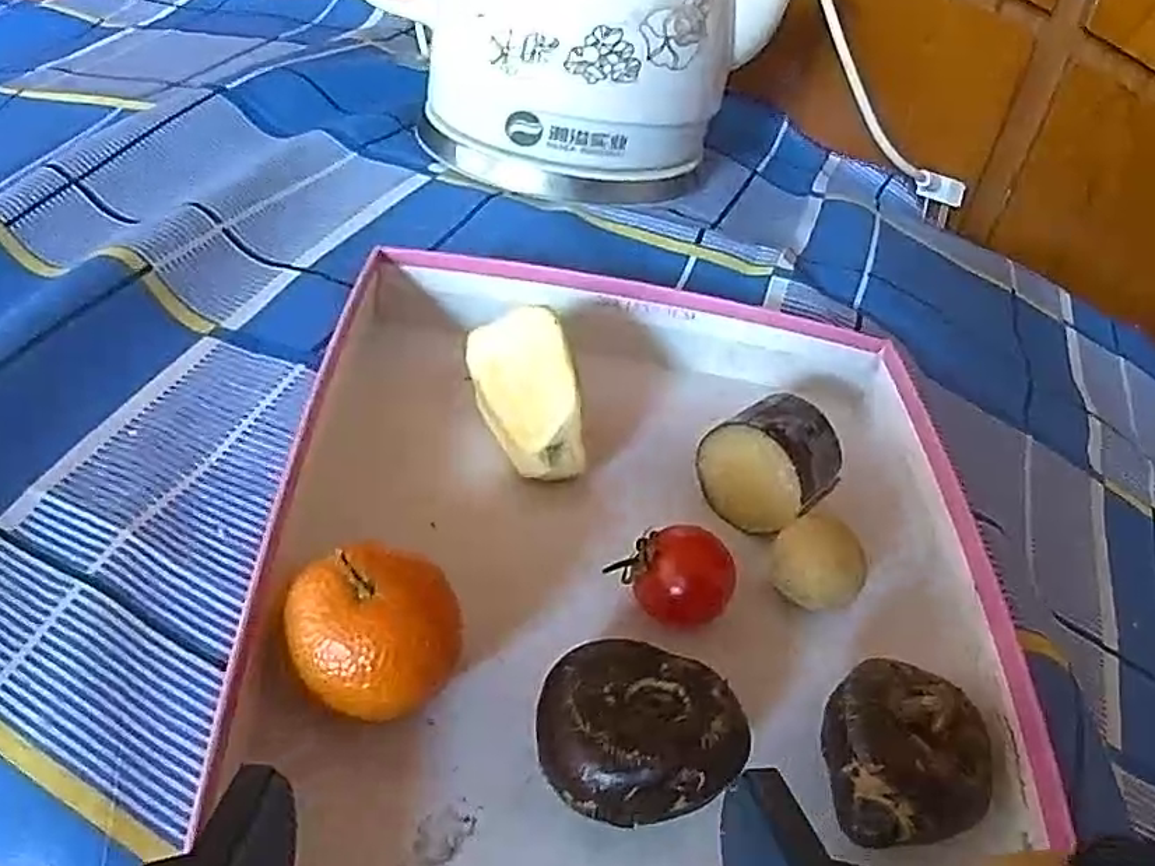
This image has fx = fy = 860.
Input: Depth reading at the red tomato? Answer in a sentence.
Output: From the lens, the red tomato is about 20.6 centimeters away.
Input: Teleop here, how wide is the red tomato so I can set the jaws? Answer in a sentence.
Output: The red tomato has a width of 2.6 centimeters.
Input: Looking at this photo, what's the depth of the white electric kettle? Answer in a sentence.
Output: The camera sees the white electric kettle at a depth of 31.5 centimeters.
